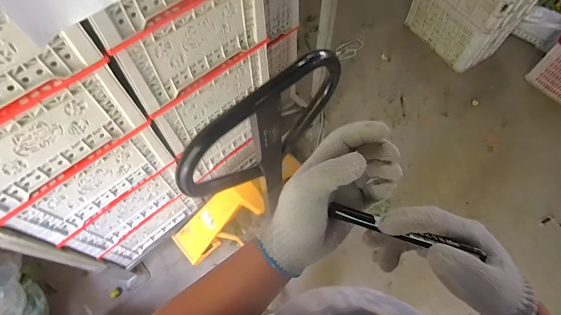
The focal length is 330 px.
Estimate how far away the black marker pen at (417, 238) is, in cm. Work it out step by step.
Edge pixels: (328, 209), (486, 259)
Real span across the line of sight ≈ 16.0 cm
Apparent span = √((486 − 328)² + (259 − 209)²) = 166 px
Depth = focal length × real span / apparent span = 330 × 16.0 / 166 = 31.8 cm
